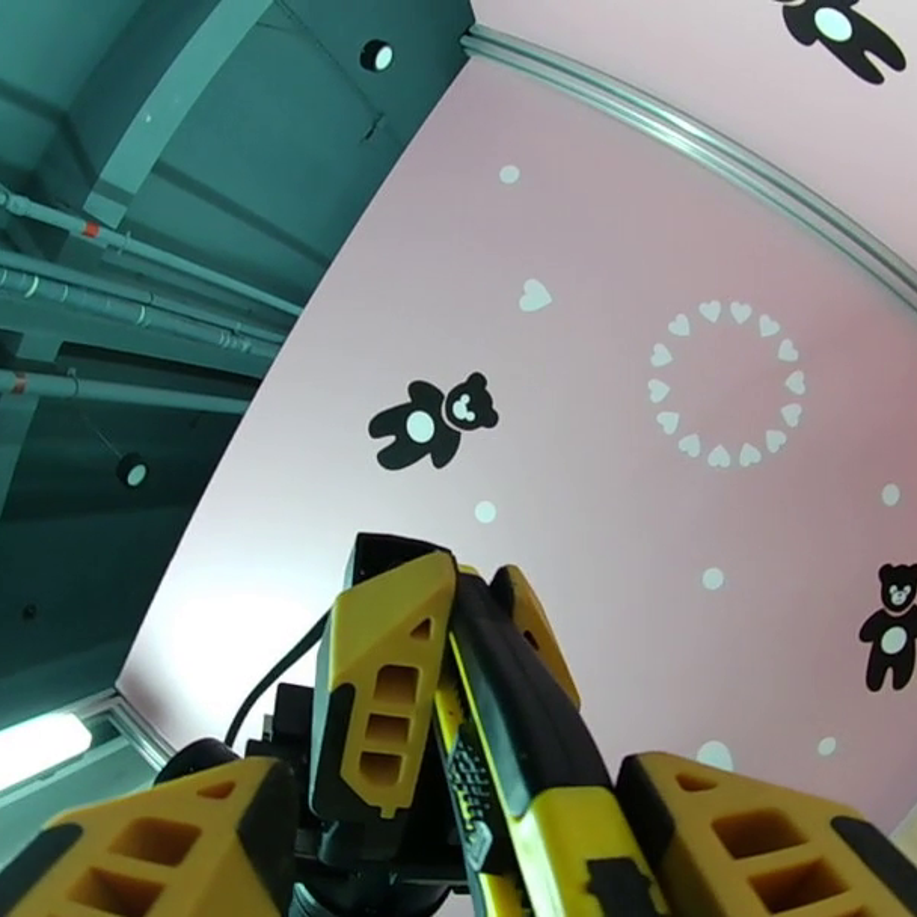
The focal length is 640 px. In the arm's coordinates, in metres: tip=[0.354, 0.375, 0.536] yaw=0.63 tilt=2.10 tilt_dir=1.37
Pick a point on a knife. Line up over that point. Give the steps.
Knife: at (507, 739)
Spot straight below the gripper: (484, 804)
Offset right in the picture ≈ 0.010 m
Offset up in the picture ≈ -0.003 m
Picture right, in the arm's axes = (cos(yaw), sin(yaw)) = (cos(0.63), sin(0.63)) = (0.808, 0.589)
Picture up, in the arm's axes = (-sin(yaw), cos(yaw)) = (-0.589, 0.808)
Move = offset right × picture right + offset up × picture up = 0.010 × (0.808, 0.589) + (-0.003) × (-0.589, 0.808) = (0.010, 0.003) m
New position = tip + move = (0.354, 0.375) + (0.010, 0.003) = (0.364, 0.378) m
Distance to move = √(0.010² + 0.003²) = 0.010 m
Lined up already (within 0.02 m)? 0.010 < 0.02, so yes
